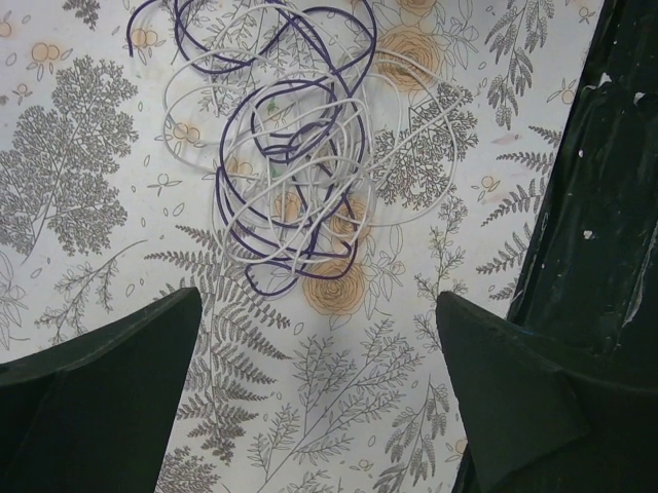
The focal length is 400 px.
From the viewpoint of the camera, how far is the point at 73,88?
0.243m

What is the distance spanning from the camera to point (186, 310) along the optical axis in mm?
136

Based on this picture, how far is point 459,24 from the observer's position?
9.70 inches

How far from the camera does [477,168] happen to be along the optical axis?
25.3 cm

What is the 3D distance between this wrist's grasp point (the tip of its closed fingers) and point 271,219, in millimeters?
100

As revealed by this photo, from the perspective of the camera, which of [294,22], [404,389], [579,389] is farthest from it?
[404,389]

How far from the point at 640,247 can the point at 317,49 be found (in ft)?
0.798

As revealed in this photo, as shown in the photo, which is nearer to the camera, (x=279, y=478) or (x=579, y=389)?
(x=579, y=389)

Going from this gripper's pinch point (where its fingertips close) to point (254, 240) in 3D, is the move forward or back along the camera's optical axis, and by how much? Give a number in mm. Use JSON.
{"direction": "forward", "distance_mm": 104}

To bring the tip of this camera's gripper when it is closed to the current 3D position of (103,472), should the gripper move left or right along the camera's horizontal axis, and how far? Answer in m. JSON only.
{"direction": "left", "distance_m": 0.045}

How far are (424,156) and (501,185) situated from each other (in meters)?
0.053

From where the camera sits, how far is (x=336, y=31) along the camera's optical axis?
245mm

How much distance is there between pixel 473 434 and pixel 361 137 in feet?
0.606

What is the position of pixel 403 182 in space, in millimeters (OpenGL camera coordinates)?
(52, 43, -253)

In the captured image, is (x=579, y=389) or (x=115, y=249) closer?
(x=579, y=389)

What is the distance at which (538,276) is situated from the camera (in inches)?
10.34

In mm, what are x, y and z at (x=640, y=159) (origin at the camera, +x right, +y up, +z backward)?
(206, 59, -258)

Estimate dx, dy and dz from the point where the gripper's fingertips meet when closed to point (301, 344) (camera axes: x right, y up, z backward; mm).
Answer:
(-11, -42, -109)

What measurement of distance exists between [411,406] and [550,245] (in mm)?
139

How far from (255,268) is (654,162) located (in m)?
0.266

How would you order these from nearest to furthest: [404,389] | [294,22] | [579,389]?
[579,389] → [294,22] → [404,389]

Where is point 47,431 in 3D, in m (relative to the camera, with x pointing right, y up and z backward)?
(-0.046, -0.031, -0.067)

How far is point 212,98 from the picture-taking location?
0.246 meters

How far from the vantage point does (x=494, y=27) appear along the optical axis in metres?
0.247

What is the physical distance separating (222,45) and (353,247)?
0.482ft

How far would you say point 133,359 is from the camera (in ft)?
0.319
